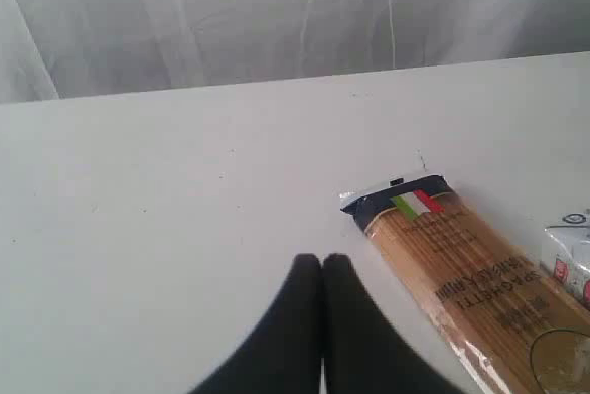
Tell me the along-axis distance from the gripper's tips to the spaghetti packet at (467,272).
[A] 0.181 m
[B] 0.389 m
A
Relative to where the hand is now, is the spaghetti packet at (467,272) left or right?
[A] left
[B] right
B
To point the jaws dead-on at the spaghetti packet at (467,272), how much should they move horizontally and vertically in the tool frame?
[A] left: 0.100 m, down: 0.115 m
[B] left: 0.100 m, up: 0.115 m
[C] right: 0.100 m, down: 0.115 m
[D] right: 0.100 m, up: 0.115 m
C
